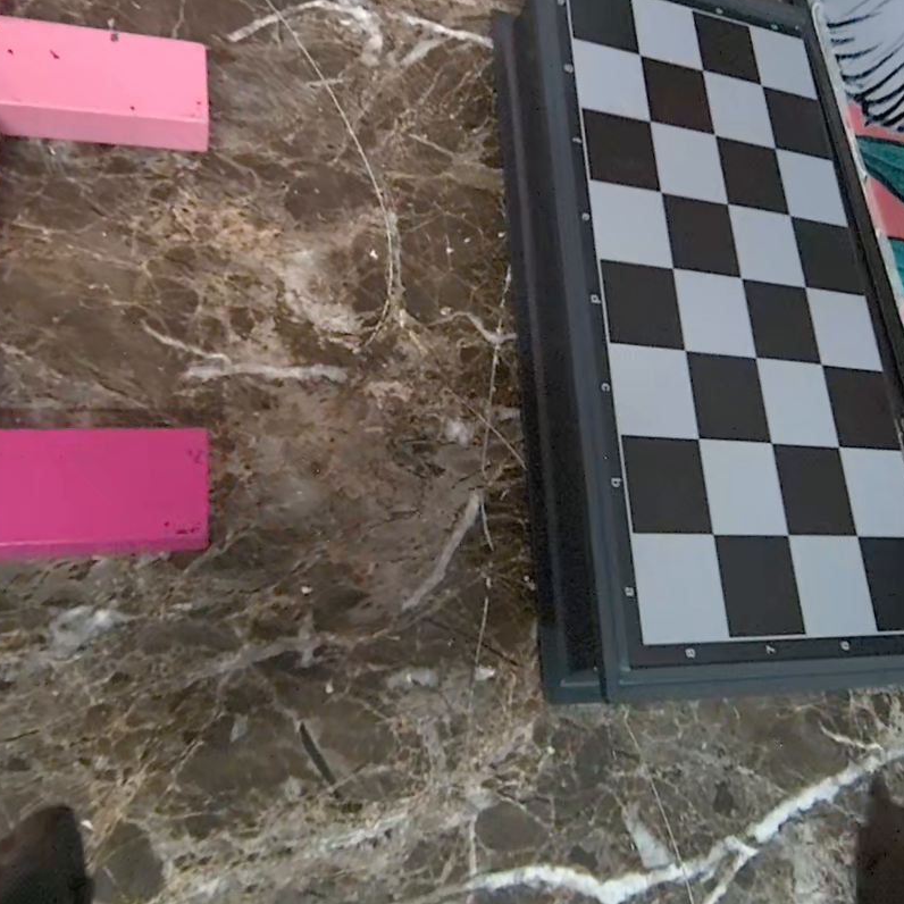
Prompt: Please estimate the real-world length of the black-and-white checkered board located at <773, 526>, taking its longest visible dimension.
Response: approximately 22.5 centimetres

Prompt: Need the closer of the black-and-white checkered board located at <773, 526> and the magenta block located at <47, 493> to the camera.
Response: the magenta block

